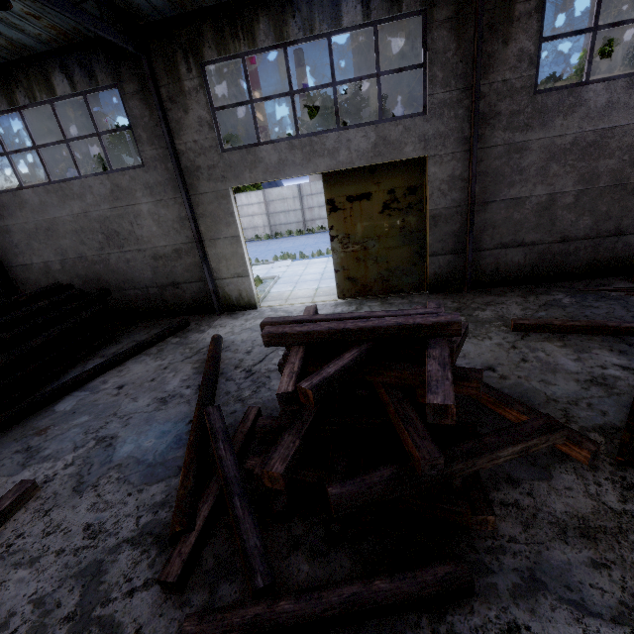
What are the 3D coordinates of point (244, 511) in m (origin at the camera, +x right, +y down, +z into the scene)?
(-0.84, 2.26, 3.68)

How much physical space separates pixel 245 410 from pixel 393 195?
7.00 meters

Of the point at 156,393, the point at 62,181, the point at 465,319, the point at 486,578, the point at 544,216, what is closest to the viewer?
the point at 486,578

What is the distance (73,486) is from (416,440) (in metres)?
5.19

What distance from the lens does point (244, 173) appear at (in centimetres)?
909

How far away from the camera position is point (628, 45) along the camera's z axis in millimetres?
75062

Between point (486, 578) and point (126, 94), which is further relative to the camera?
point (126, 94)

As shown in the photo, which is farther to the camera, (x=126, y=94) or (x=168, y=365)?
(x=126, y=94)

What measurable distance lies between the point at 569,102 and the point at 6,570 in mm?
13195

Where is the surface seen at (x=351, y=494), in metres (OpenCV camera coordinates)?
(0.33, 1.73, 3.08)

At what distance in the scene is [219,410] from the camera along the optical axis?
5074 millimetres

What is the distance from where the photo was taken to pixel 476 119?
25.1ft

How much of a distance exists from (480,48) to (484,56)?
33 cm

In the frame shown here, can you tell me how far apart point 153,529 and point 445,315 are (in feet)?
15.1

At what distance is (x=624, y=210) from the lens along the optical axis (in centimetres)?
827

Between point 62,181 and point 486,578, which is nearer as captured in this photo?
point 486,578

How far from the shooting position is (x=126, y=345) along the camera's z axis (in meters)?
9.65

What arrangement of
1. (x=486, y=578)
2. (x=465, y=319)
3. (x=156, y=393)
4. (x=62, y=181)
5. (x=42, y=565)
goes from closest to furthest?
(x=486, y=578), (x=42, y=565), (x=156, y=393), (x=465, y=319), (x=62, y=181)

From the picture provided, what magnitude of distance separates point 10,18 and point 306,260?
12.3 metres

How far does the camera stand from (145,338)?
9938mm

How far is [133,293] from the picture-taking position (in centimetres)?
1119

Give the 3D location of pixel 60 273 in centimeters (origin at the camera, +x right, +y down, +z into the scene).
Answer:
(-908, -153, 1123)

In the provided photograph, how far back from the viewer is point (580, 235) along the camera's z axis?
8.63 metres
